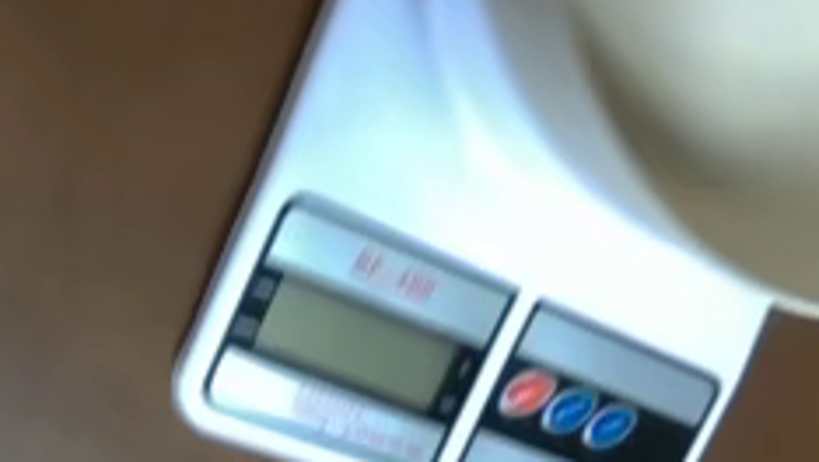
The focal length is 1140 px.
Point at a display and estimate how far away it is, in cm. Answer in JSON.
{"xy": [348, 344], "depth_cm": 28.6}
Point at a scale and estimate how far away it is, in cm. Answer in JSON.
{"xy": [474, 344], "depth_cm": 29.7}
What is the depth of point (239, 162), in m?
0.285
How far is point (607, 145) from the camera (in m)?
0.204
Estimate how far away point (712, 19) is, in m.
0.283
